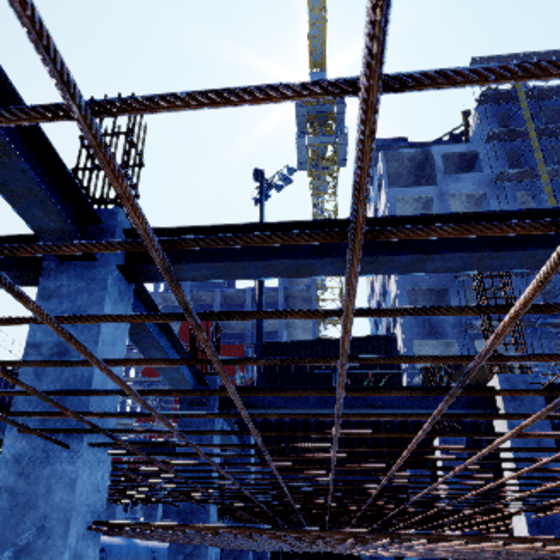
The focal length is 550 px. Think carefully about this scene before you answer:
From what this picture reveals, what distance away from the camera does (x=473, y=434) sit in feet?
10.8

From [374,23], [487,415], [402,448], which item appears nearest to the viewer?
[374,23]

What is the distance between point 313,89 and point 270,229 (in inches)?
150

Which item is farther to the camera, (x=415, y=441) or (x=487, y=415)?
(x=415, y=441)

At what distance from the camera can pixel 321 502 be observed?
7.39m

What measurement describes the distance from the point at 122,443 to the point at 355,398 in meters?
6.07

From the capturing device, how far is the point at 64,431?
342 centimetres

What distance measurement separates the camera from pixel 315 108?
62.0 meters

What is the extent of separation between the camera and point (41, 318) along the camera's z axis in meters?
1.60

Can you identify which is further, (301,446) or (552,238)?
(552,238)

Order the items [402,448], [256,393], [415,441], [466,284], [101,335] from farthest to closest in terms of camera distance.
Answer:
[466,284] > [101,335] > [402,448] > [415,441] > [256,393]

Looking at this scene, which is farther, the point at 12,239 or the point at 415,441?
the point at 12,239

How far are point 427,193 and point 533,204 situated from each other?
7655mm

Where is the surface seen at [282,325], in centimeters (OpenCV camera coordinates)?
(0, 532, 6566)

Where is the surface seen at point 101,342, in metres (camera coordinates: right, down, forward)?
(-1.40, 0.48, 4.15)

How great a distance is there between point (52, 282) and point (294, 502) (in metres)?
4.72

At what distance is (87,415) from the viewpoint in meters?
2.99

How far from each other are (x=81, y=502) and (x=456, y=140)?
52.6 meters

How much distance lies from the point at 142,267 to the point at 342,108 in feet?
201

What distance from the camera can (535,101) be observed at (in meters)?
47.0

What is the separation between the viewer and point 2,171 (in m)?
3.34

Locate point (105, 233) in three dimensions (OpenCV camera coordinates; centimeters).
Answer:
(-151, -41, 453)

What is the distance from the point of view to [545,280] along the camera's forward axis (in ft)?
4.55
